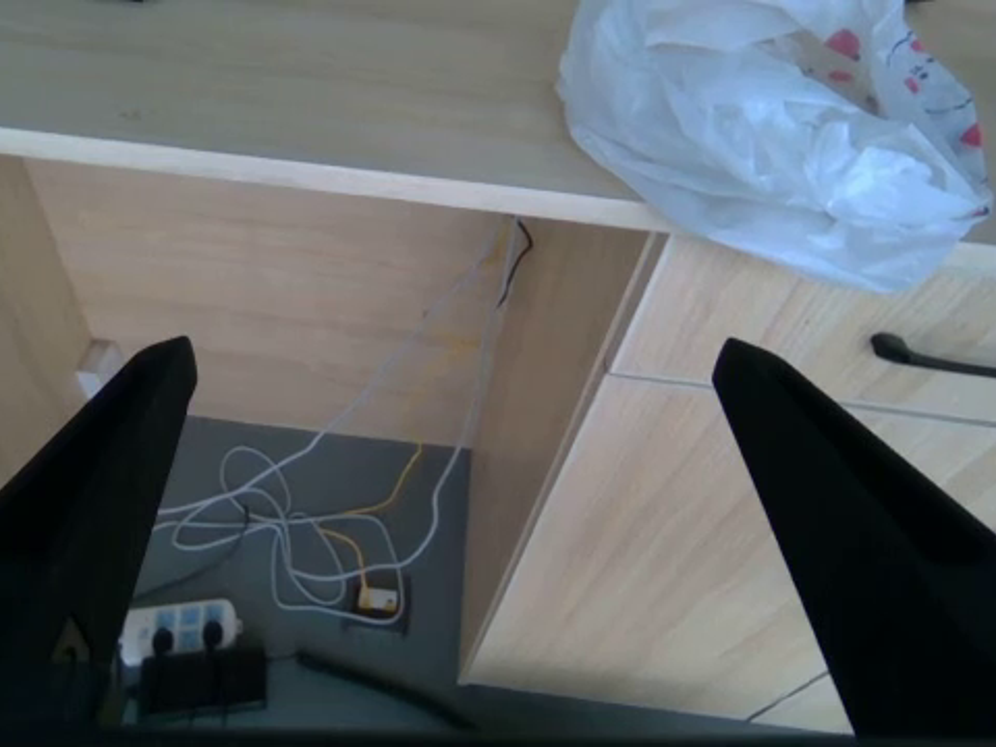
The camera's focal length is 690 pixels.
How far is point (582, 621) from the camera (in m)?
0.850
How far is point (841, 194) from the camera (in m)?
0.325
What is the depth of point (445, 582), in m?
1.225
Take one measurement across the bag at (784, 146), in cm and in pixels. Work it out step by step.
Real size ≈ 25.3 cm
Edges: (579, 146), (982, 146)
Apparent size = 982 − 579 = 403 px
